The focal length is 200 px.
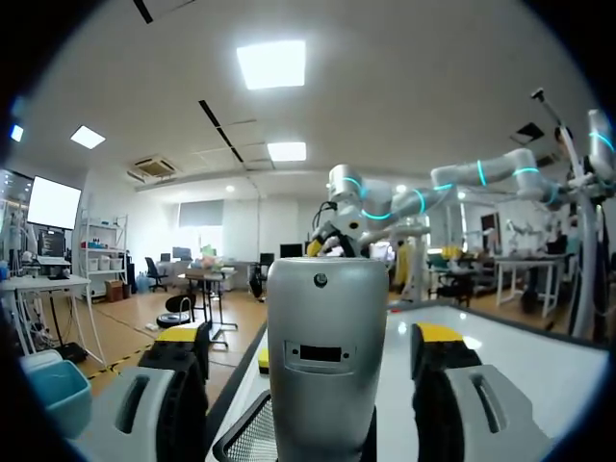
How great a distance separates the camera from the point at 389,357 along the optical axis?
1.045 ft

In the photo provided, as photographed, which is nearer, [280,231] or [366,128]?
[366,128]

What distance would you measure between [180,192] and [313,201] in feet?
11.244

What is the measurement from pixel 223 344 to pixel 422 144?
12.920ft

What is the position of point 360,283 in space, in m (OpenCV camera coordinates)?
(0.018, 0.017, 0.074)

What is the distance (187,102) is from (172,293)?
13.239 feet

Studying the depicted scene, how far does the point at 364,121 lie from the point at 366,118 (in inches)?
2.64

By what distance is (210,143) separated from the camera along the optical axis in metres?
2.639

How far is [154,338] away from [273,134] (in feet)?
10.099

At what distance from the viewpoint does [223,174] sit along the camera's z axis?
12.357 feet

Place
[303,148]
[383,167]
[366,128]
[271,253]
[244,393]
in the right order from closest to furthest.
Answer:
[244,393] < [366,128] < [303,148] < [383,167] < [271,253]

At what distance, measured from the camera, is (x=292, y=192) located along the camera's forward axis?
5097 mm

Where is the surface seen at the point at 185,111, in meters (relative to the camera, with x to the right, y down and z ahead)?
(-1.535, -1.529, 1.742)

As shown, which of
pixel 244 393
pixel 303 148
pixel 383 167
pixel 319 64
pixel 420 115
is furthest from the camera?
pixel 383 167

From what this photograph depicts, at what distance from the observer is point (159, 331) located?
5.772 ft

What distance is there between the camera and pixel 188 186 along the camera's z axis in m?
3.933

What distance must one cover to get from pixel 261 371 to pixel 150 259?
5.207 m

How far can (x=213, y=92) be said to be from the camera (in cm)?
158.2

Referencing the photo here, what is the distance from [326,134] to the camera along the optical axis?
8.856 feet

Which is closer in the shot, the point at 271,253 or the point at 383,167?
the point at 383,167

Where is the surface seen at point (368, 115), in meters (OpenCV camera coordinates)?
(0.704, -1.556, 2.198)

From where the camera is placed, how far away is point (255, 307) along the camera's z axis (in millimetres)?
3523

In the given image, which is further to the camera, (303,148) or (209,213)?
(209,213)
